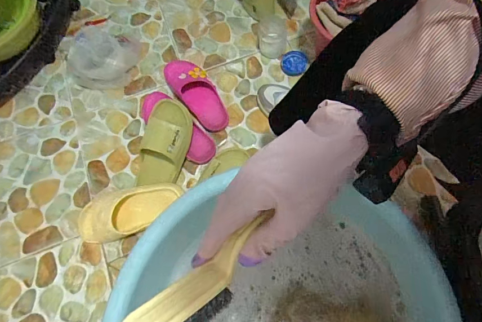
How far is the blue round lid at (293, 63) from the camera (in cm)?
89.5
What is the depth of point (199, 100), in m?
0.803
